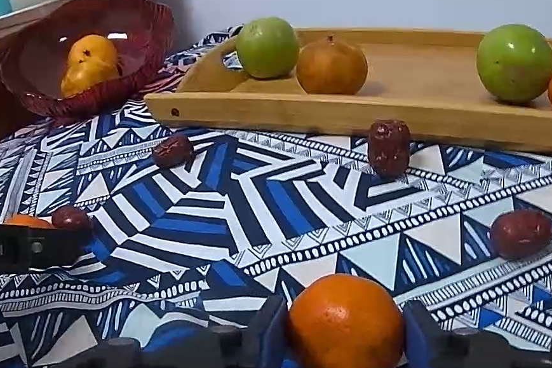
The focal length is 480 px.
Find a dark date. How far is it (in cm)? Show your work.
Pixel: (389, 142)
Edges: (387, 178), (389, 119)
Apparent size = √((389 − 387)² + (178 − 119)²) = 59 px
True size ≈ 3.2 cm
Distance = focal length × true size / apparent size = 480 × 3.2 / 59 = 26.0 cm
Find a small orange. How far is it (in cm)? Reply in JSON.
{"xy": [346, 331], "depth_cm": 12.0}
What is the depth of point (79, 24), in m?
0.52
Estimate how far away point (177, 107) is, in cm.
34.5
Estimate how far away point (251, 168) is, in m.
0.29
